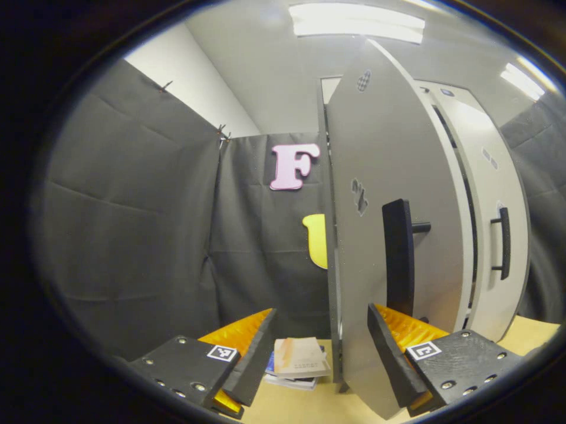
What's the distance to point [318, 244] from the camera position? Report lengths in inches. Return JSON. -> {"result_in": 34}
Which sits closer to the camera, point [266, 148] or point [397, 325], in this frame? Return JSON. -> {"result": "point [397, 325]"}
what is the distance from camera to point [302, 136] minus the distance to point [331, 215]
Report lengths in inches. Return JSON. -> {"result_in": 29}
